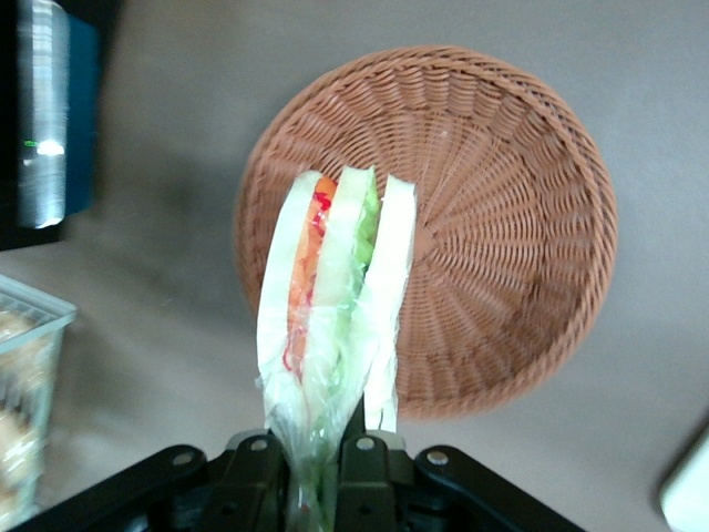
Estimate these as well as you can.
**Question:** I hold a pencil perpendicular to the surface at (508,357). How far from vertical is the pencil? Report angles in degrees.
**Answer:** 58°.

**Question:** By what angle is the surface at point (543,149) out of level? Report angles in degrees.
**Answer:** 63°.

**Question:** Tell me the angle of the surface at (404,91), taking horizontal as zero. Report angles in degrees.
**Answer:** 54°.

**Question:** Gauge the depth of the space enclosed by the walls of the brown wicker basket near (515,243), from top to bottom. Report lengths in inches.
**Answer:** 2 inches.

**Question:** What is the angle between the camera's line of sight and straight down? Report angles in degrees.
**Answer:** 16°.

